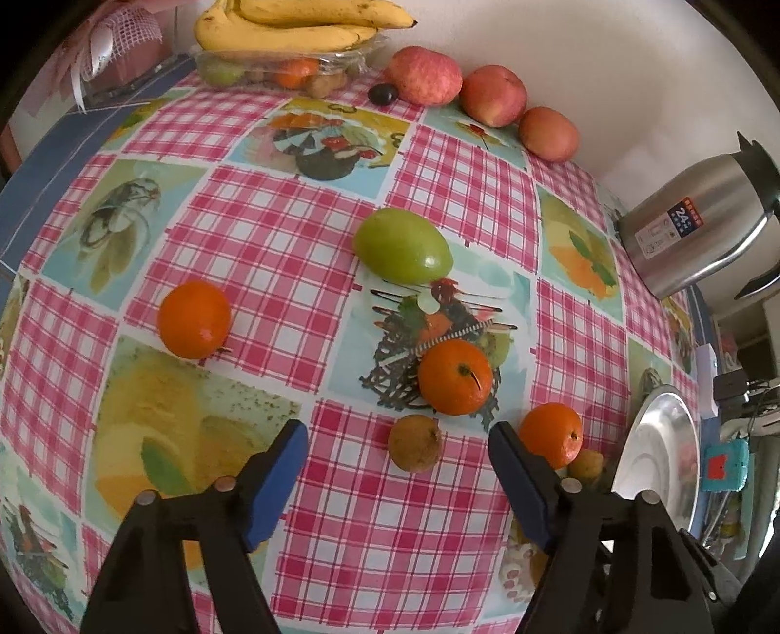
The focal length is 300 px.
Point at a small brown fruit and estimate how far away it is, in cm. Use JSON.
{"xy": [416, 443], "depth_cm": 12.3}
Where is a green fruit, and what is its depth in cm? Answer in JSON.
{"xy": [402, 247], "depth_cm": 13.9}
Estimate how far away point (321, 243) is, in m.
0.160
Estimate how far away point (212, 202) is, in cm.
14.7
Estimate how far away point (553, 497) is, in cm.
7.0
